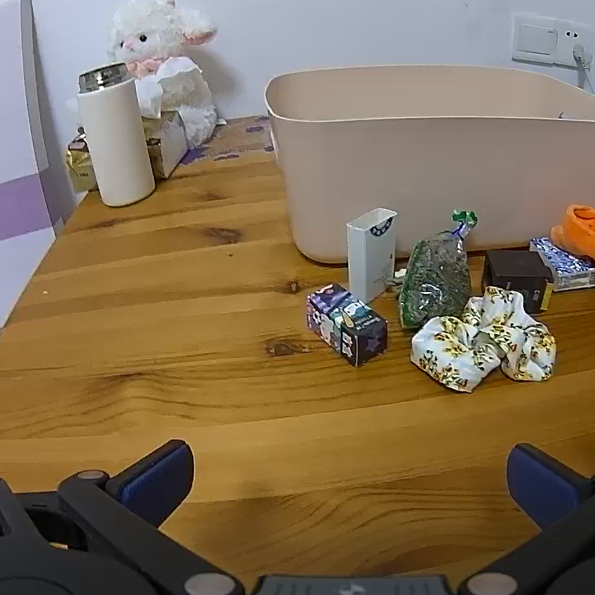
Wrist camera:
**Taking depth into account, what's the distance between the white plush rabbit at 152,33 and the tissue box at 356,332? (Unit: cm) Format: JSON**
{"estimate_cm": 53.8}

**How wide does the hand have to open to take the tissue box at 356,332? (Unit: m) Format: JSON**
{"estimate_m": 0.033}

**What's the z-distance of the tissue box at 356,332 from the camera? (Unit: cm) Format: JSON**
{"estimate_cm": 27.5}

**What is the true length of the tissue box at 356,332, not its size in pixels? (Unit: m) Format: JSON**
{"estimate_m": 0.058}

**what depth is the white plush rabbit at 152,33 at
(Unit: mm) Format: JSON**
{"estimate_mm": 514}

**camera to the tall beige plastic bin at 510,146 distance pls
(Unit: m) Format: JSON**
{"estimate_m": 0.306}

